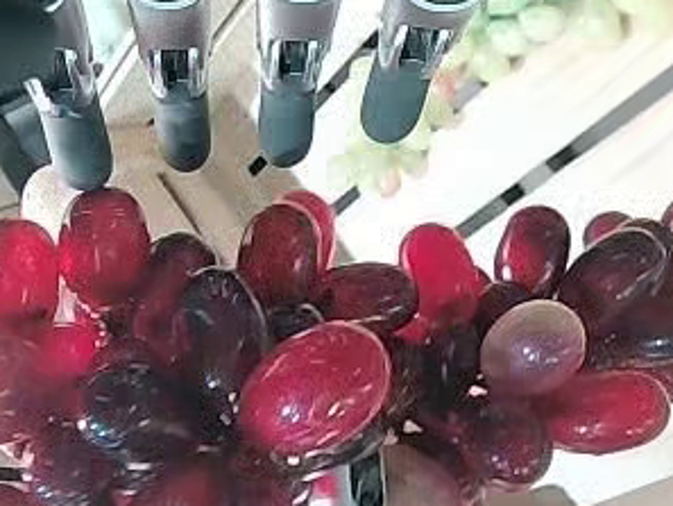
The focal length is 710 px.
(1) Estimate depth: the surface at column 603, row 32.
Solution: I'd say 43.3cm.
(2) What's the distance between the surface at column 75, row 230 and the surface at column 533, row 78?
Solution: About 40.1cm apart.
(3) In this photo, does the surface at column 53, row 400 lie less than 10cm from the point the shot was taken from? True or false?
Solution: false
